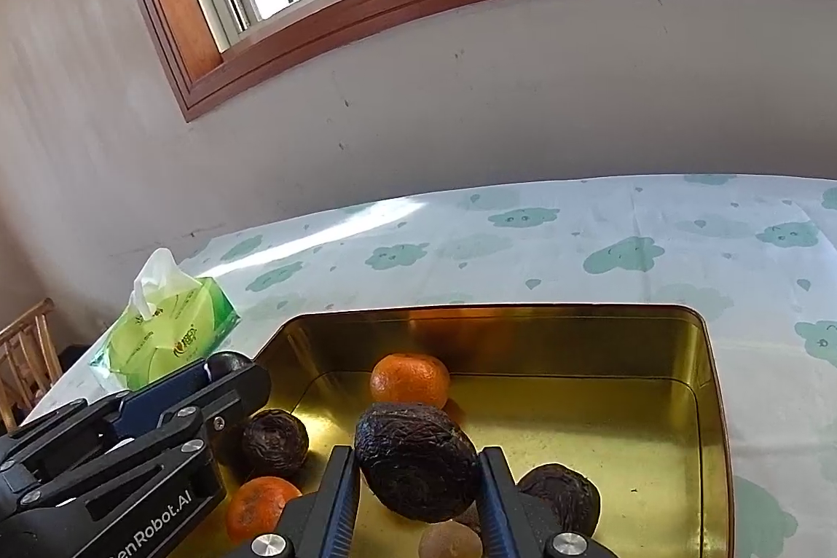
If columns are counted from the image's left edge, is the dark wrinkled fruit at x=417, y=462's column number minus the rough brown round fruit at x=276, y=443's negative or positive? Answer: positive
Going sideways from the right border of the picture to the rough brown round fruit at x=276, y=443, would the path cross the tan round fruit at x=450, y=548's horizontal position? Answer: yes
